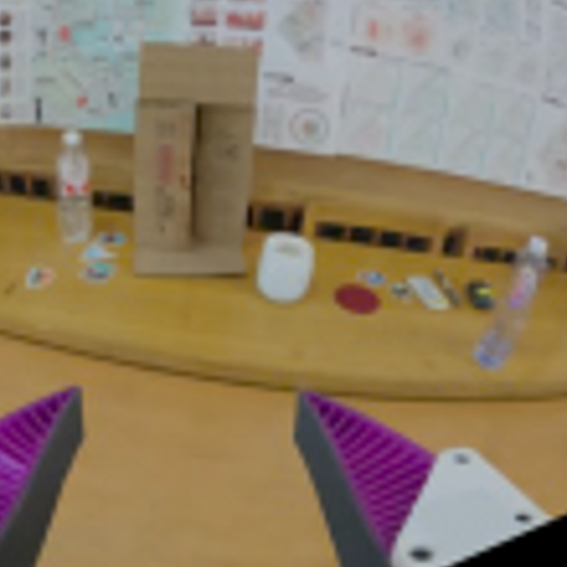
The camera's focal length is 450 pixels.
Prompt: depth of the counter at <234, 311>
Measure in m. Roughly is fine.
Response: roughly 0.76 m

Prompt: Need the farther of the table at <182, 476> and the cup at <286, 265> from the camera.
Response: the cup

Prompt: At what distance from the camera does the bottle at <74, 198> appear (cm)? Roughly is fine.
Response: roughly 80 cm

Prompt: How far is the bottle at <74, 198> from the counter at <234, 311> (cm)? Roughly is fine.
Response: roughly 39 cm

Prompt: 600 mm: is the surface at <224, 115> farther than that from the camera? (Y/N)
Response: Y

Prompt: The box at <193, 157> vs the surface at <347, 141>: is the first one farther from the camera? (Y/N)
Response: N

